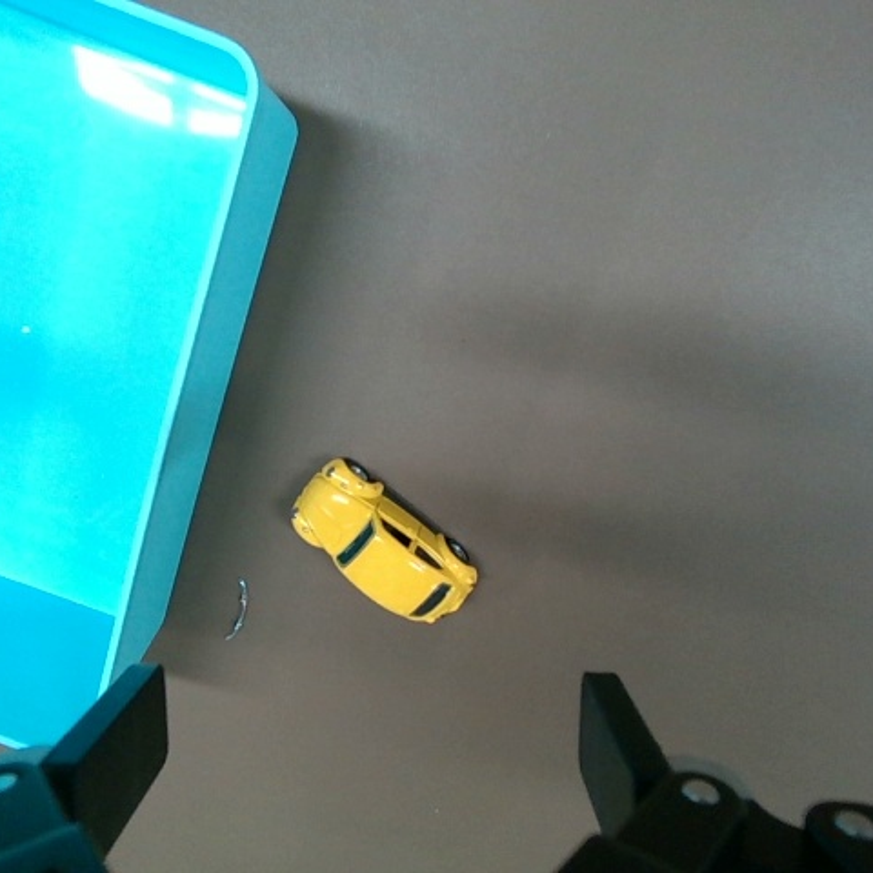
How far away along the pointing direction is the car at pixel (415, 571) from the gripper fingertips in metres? approximately 0.206 meters
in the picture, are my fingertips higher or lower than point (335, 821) higher
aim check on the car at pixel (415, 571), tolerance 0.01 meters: no
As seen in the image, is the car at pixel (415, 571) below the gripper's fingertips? no
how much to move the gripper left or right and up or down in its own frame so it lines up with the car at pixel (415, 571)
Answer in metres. 0.008 meters right / 0.023 meters down
